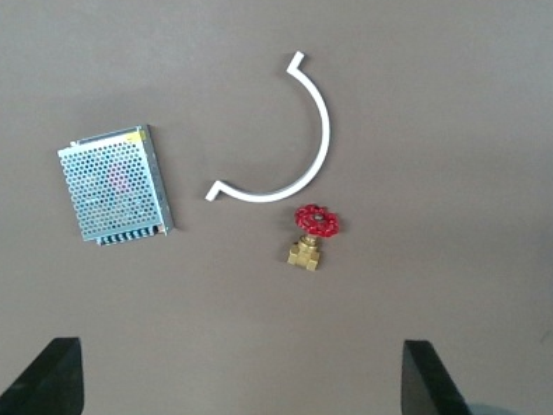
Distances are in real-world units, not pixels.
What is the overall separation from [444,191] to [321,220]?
14.9 centimetres

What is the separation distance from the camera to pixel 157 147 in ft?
2.101

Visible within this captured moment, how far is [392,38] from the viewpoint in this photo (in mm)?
598

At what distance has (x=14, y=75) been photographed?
63.1cm

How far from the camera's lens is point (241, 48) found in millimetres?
609

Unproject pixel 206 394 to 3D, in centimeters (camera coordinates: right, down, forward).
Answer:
(-8.9, 23.6, 70.9)

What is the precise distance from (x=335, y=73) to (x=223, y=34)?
0.136m

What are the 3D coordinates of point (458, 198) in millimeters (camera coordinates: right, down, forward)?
(212, -11, 634)

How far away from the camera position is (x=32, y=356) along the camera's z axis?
28.01 inches

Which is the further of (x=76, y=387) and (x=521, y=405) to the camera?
(x=521, y=405)

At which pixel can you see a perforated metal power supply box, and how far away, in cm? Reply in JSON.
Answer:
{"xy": [114, 187], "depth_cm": 61.9}

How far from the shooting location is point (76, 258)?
2.223 feet

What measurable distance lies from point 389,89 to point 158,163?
0.284 meters

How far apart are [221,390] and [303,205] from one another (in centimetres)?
26.2

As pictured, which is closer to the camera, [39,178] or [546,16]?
[546,16]

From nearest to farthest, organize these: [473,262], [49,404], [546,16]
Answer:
[49,404]
[546,16]
[473,262]

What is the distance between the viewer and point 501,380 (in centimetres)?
68.1

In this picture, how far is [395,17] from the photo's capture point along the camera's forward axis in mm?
593
